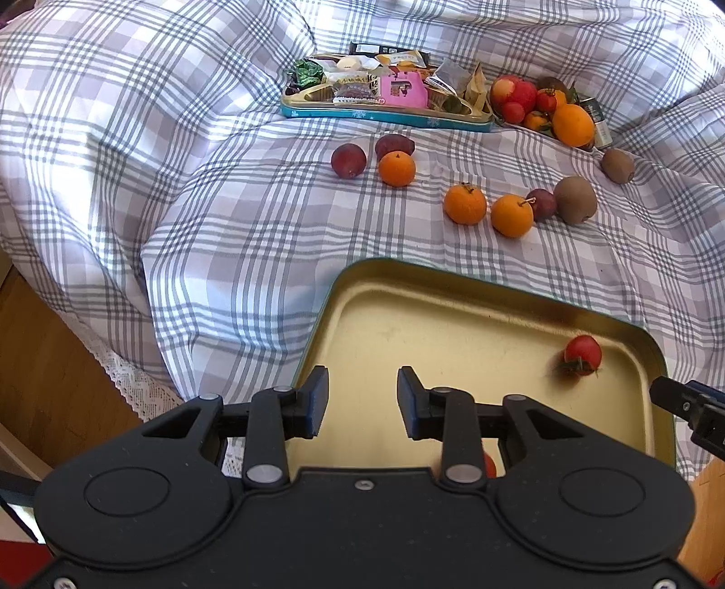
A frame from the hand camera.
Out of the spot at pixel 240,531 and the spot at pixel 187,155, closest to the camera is the spot at pixel 240,531.
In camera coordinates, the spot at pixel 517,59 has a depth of 449 mm.
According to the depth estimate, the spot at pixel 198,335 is 299 mm from the camera.
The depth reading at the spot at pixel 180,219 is 316 mm.
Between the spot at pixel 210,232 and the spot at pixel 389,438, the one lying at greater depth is the spot at pixel 210,232.
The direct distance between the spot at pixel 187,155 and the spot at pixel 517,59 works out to 560 mm.
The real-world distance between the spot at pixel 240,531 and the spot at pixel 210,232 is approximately 297 mm.
